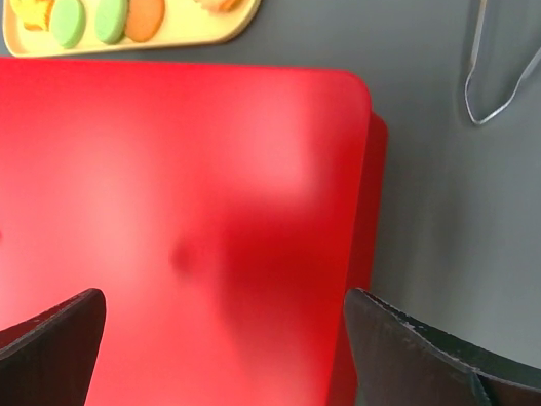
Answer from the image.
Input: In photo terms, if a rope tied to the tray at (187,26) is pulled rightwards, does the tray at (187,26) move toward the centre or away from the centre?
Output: toward the centre
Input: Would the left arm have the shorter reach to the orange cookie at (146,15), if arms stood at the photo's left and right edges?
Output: yes
